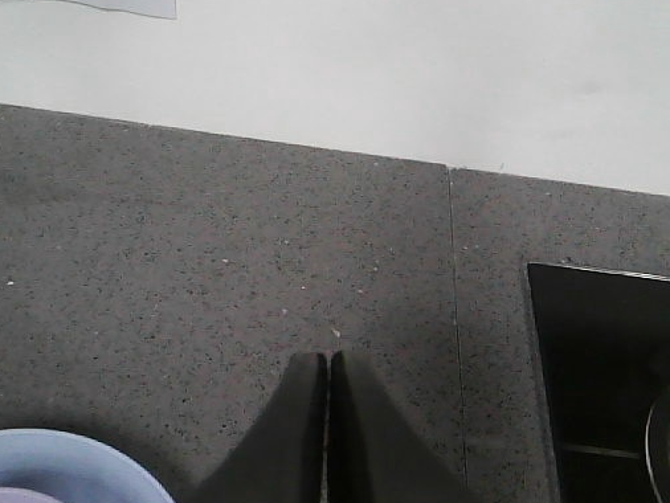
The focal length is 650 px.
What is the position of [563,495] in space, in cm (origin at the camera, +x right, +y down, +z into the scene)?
(14.1, 15.1, 41.5)

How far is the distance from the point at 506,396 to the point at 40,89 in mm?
452

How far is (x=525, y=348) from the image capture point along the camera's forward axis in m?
0.48

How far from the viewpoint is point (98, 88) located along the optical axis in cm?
55.8

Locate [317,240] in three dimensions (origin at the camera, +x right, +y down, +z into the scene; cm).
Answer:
(-1.3, -0.9, 52.6)

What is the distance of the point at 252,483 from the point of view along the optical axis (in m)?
0.08

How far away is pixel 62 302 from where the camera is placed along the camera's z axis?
46.4 centimetres

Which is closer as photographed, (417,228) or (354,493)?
(354,493)

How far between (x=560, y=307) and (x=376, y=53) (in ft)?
0.79

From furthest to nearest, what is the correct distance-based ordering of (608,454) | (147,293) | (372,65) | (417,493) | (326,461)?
(372,65) → (147,293) → (608,454) → (326,461) → (417,493)

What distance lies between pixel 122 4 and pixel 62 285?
0.21m

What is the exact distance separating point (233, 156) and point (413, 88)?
165 mm

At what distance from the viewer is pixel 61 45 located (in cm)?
52.7

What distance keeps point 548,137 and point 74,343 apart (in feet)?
1.33

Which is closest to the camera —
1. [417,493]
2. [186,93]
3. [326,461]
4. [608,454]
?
[417,493]

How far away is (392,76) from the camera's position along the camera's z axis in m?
0.52

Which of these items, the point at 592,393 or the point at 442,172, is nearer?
the point at 592,393

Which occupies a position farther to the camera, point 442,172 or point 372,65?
point 442,172

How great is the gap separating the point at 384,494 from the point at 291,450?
0.58 inches

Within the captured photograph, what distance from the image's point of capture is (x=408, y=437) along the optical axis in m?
0.09

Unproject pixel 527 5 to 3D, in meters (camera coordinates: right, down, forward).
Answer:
(0.137, -0.175, 0.468)

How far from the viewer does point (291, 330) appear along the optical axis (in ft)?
1.55

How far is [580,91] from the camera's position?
0.52m
